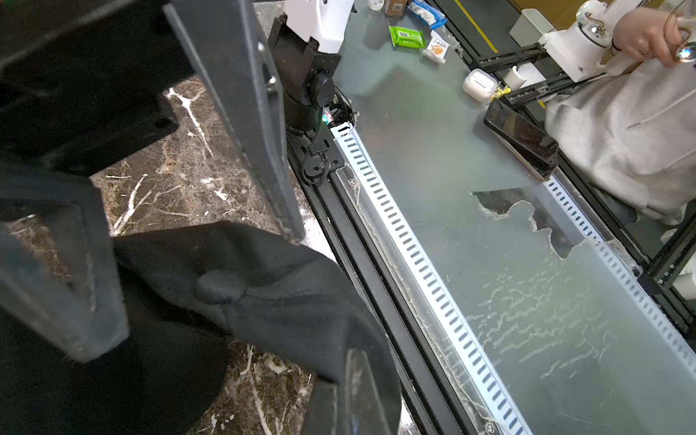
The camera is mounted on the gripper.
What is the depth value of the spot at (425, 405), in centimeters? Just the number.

34.7

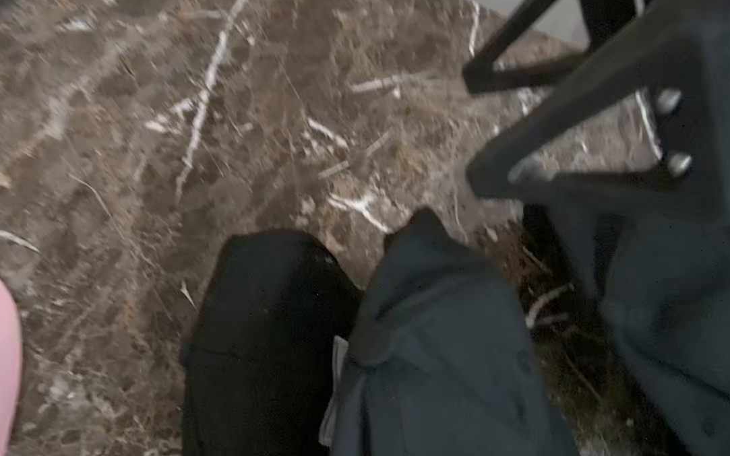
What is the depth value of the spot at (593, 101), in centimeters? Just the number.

16.0

